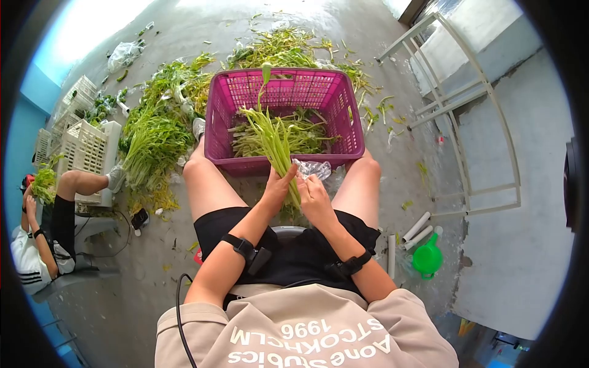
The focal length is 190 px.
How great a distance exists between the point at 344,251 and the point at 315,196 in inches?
5.47

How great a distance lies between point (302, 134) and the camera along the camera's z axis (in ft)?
2.844

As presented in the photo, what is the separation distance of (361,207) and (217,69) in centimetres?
126.8

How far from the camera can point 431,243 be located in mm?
972

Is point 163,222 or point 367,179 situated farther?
point 163,222

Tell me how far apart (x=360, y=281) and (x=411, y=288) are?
106.3cm

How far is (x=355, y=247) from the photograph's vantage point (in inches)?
15.15

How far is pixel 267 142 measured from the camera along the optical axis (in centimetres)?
49.1

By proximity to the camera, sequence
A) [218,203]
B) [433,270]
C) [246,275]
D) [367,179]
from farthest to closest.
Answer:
[433,270] → [367,179] → [218,203] → [246,275]

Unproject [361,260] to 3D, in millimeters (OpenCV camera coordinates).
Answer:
(153, 167, 372)

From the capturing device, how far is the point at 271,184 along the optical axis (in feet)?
1.544

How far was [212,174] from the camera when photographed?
0.526 meters

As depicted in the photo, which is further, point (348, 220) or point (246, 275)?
point (348, 220)

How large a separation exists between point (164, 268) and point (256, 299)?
3.093 feet

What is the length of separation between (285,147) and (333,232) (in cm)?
25.6

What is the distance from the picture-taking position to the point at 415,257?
37.04 inches

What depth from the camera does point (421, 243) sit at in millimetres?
1025

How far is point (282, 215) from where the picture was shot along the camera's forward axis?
3.187 ft

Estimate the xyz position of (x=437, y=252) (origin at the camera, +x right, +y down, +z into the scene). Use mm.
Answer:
(952, 440, 900)

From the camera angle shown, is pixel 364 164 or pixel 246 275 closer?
pixel 246 275

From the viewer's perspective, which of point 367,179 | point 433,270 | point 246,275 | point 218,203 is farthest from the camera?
point 433,270

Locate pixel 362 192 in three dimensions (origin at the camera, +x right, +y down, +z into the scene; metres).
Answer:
(0.213, 0.023, 0.546)

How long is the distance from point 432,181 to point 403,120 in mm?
517
